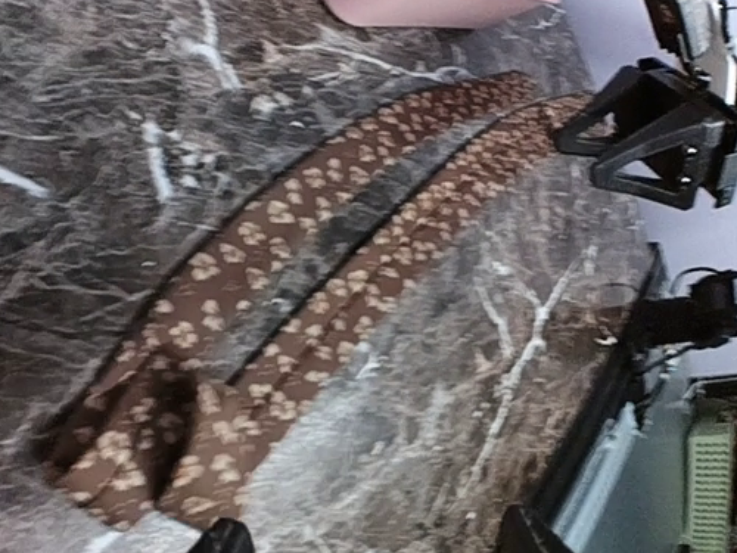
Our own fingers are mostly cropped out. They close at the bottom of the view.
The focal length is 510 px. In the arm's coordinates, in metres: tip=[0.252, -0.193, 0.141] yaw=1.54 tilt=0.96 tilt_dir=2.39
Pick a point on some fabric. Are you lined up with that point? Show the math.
Fabric: pixel (165, 438)
Where the gripper would land if lowered straight down: (187, 477)
Error right in the image: about -0.003 m
Error up in the image: about 0.013 m
Image right, in the arm's axes = (cos(yaw), sin(yaw)) = (cos(1.54), sin(1.54)) = (0.031, 1.000)
Image up, in the arm's axes = (-sin(yaw), cos(yaw)) = (-1.000, 0.031)
Move = error right * image right + error up * image up = -0.003 * (0.031, 1.000) + 0.013 * (-1.000, 0.031) = (-0.013, -0.003) m
Target = tip + move = (0.252, -0.193) + (-0.013, -0.003) = (0.239, -0.196) m
Distance to move = sqrt((-0.013)^2 + (-0.003)^2) = 0.013 m
Lined up (within 0.02 m)? 0.013 < 0.02, so yes
